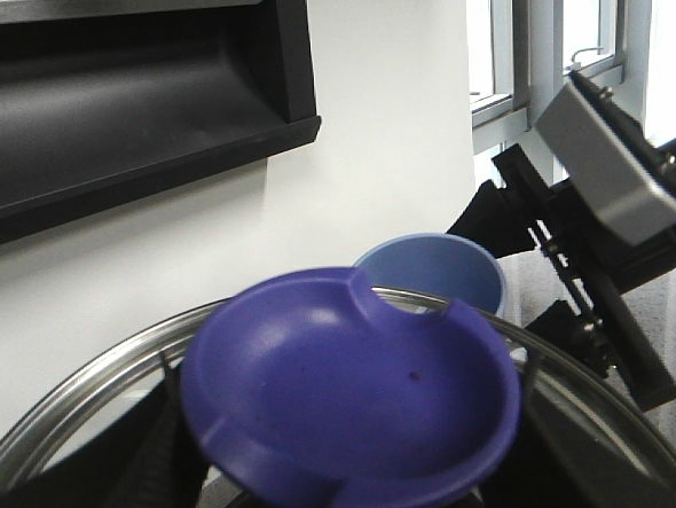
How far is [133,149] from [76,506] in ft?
1.177

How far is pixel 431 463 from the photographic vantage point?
3.28 inches

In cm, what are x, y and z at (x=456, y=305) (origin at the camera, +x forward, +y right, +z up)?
(10.2, 2.1, -0.9)

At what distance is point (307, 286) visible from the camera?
4.28 inches

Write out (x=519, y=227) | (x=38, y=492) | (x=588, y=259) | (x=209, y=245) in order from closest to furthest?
(x=38, y=492) → (x=588, y=259) → (x=519, y=227) → (x=209, y=245)

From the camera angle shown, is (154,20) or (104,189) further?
(154,20)

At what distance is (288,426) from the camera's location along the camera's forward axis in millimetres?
90

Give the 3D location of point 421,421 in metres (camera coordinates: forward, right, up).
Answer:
(0.089, 0.013, -0.026)

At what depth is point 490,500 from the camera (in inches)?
3.70

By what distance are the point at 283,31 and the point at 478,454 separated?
1.358 feet

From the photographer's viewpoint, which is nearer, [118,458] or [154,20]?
[118,458]

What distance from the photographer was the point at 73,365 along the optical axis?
43.9 centimetres

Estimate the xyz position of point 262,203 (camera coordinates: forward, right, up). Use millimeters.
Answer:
(554, -74, 50)

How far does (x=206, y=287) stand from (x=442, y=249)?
27.1 cm

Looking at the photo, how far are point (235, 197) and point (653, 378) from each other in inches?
14.94

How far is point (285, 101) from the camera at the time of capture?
0.462m

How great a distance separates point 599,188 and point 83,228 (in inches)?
14.14

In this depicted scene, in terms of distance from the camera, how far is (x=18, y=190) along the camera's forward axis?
0.334 m

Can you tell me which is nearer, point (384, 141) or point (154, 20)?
point (154, 20)

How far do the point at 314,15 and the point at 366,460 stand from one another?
0.539 meters

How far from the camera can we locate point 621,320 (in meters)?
0.262

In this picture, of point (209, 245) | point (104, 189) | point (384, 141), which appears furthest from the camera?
point (384, 141)

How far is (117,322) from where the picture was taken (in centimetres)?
46.0
